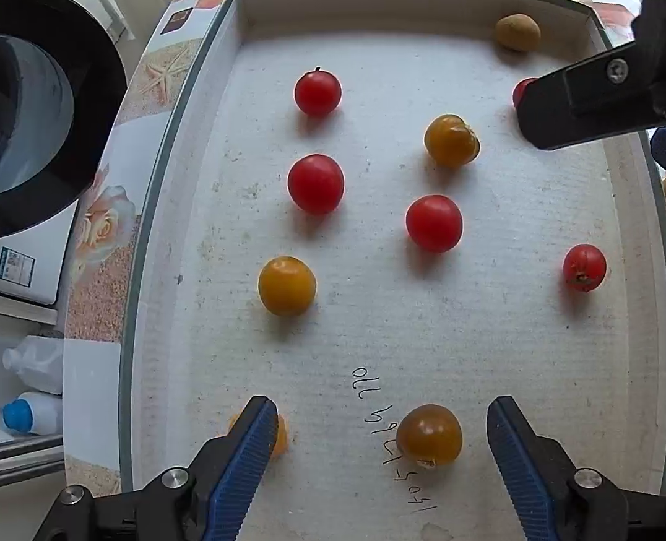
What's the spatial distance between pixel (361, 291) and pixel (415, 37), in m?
0.147 m.
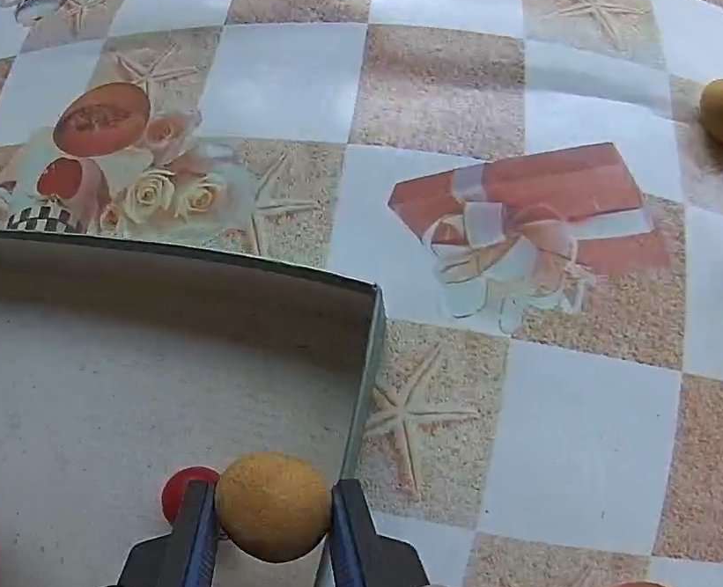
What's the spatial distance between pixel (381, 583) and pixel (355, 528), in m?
0.017 m.
